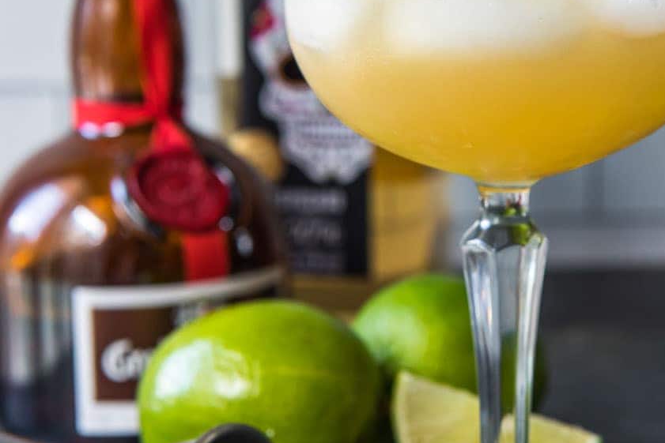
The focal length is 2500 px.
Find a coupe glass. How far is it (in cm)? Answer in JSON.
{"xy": [505, 126], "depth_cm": 58.6}
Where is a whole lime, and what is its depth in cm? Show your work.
Position in the image: (269, 391)
Opposite edges: (153, 356), (377, 422)
Apparent size = sqrt((377 - 153)^2 + (422 - 356)^2) = 234 px
Actual size ≈ 6.2 cm
Depth = focal length * actual size / apparent size = 2500 * 6.2 / 234 = 66.2 cm
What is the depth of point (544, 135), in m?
0.590
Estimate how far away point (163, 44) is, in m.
0.722
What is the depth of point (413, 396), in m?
0.686
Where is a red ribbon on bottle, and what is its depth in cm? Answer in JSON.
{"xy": [169, 140], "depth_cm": 72.9}
